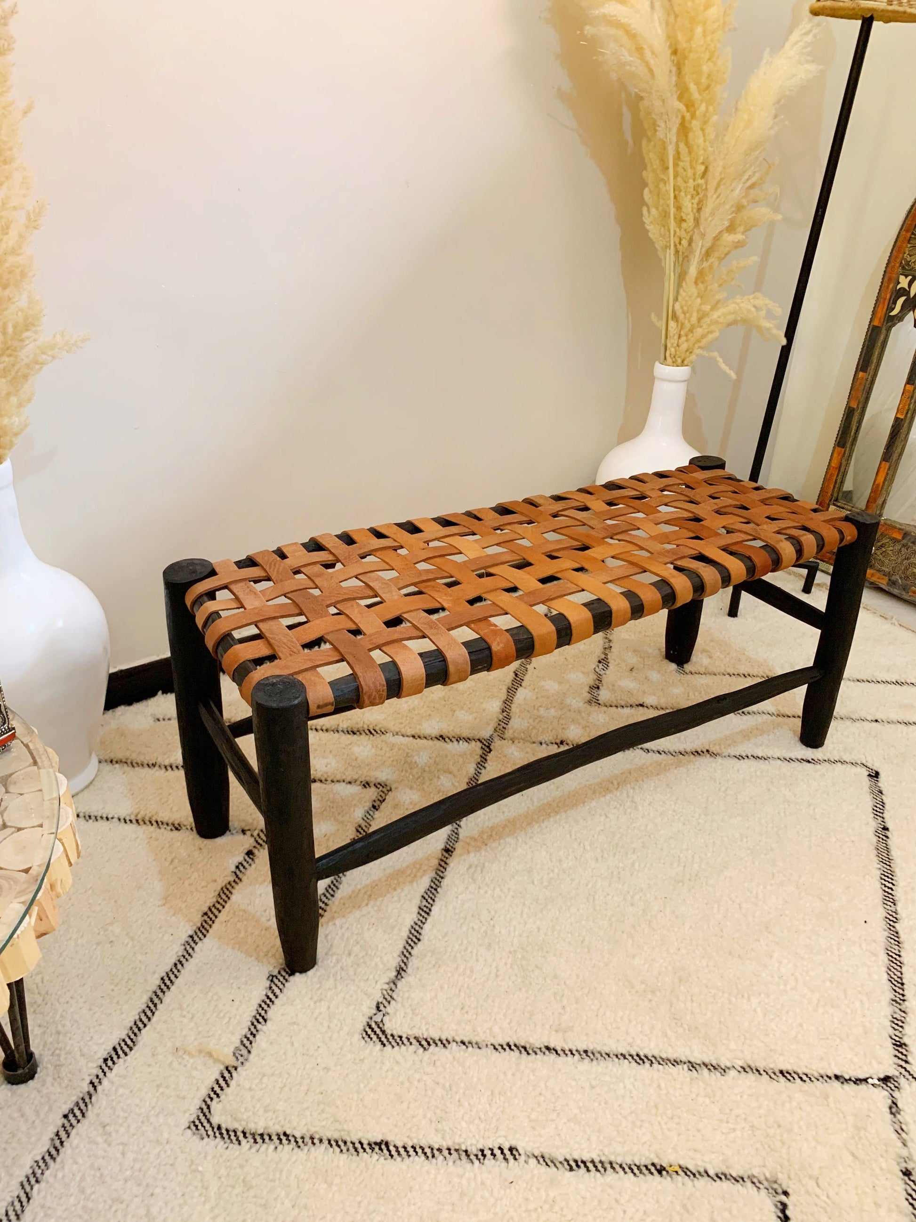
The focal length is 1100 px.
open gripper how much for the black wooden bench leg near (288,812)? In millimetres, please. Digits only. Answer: 58
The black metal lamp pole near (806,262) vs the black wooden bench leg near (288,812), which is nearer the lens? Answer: black wooden bench leg
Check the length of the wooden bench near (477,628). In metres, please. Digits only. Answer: 1.036
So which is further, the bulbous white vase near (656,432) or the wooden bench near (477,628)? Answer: bulbous white vase
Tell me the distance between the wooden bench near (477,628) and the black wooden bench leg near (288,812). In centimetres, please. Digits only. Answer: 33.7
